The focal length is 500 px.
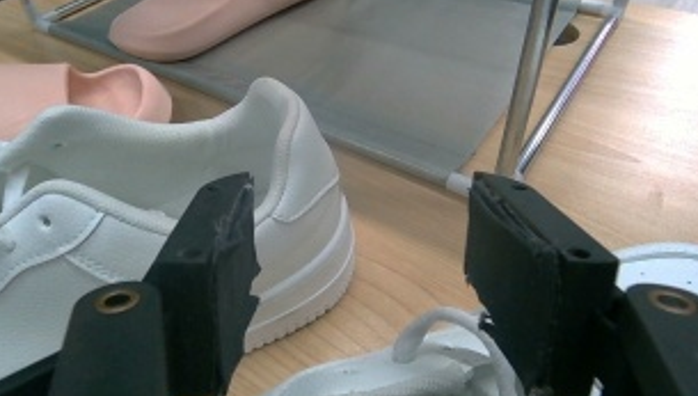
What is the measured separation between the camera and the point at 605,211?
27.9cm

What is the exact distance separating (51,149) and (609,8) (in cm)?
43.3

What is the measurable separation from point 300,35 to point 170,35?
110 millimetres

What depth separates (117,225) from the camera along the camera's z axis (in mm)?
165

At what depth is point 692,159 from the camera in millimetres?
304

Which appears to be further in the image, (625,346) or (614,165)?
(614,165)

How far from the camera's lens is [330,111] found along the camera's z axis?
34.8 centimetres

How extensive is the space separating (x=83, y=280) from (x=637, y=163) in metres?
0.299

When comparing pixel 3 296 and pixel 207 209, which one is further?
pixel 3 296

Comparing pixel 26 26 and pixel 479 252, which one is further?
pixel 26 26

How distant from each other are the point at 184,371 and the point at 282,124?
130mm

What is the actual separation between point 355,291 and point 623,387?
18.2 cm

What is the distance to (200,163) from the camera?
0.753 ft

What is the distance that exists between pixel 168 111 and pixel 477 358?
0.873ft

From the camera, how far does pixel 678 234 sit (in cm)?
26.6

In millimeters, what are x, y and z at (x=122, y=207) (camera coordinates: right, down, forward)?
(-78, 3, 166)

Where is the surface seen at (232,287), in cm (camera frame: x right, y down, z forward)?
(-1.9, 1.5, 8.1)

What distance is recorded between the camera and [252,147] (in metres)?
0.226

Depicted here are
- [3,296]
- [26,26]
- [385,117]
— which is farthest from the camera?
[26,26]

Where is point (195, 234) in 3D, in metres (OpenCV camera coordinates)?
(-0.025, 0.006, 0.079)

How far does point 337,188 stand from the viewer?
219 millimetres

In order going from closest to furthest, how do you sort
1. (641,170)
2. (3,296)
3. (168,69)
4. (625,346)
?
(625,346) < (3,296) < (641,170) < (168,69)

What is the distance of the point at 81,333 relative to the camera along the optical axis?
0.061m
